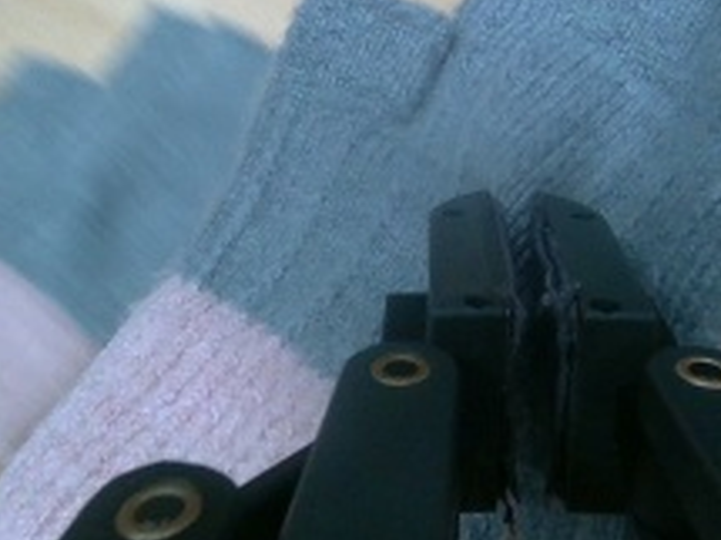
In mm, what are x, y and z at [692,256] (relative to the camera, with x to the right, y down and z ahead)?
(46, -2, 96)

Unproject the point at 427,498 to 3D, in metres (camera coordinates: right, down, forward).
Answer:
(0.005, 0.017, 0.055)

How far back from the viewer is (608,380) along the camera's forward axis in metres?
0.074

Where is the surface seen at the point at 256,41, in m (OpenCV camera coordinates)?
(-0.035, -0.077, 0.247)

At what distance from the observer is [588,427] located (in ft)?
0.249

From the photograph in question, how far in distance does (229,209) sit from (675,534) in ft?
0.413

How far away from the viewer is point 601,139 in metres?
0.111

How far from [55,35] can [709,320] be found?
252 mm

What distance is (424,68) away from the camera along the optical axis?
5.40 inches

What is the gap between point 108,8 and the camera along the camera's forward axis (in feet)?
0.894

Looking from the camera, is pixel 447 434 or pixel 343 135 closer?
pixel 447 434

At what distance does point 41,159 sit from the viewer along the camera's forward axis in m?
0.232

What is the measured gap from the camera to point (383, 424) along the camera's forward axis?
0.064 metres

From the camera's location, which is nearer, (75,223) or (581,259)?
(581,259)

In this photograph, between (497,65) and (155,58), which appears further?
(155,58)

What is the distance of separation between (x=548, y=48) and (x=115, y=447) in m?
0.112

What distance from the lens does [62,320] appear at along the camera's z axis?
20.3 cm

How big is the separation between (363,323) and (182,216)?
0.304ft

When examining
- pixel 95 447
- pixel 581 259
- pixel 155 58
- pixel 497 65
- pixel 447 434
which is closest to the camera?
pixel 447 434

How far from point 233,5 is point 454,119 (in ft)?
0.535

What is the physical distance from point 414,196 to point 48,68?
17.1 centimetres

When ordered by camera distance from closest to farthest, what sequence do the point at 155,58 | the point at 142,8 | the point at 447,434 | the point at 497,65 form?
the point at 447,434, the point at 497,65, the point at 155,58, the point at 142,8

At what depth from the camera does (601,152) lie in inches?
4.37
